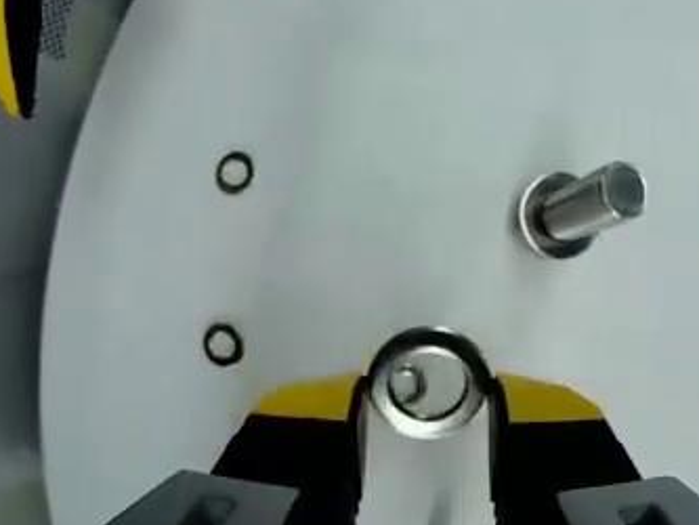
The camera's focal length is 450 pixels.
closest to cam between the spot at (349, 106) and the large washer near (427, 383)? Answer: large washer near (427, 383)
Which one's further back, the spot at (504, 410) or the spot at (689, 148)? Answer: spot at (689, 148)
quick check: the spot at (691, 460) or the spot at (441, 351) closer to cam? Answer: spot at (441, 351)
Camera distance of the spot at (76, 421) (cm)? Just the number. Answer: 19.6
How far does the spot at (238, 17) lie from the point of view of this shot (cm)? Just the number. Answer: 19.8
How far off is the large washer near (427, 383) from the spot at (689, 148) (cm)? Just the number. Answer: 17.8
